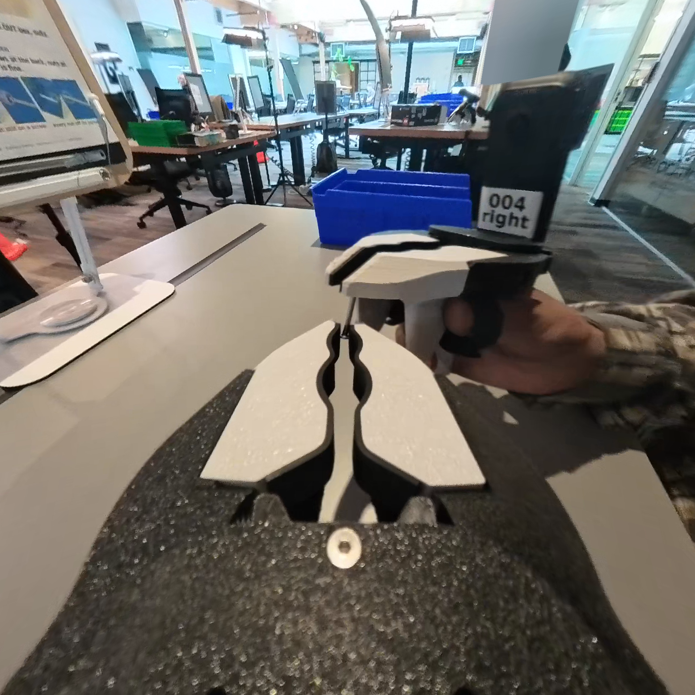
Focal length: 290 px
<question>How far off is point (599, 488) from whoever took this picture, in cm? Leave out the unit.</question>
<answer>22.2</answer>
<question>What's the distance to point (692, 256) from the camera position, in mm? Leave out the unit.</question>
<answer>2172</answer>
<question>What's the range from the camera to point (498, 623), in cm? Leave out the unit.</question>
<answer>4.2</answer>
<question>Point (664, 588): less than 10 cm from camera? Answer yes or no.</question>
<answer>no</answer>
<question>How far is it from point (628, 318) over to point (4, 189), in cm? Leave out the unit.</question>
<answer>54.1</answer>
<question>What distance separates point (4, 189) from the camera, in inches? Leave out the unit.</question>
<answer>10.9</answer>
